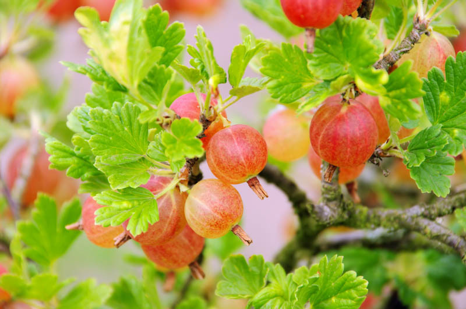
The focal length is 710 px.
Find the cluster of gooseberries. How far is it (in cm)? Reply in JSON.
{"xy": [201, 198], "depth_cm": 20.7}
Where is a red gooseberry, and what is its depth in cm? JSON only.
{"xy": [165, 214], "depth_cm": 21.5}
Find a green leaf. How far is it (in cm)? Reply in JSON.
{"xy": [120, 145], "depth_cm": 20.7}
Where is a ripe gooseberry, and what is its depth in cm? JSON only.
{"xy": [238, 156], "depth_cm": 20.2}
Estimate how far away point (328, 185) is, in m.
0.241
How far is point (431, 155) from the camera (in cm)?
20.7
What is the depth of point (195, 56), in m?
0.211
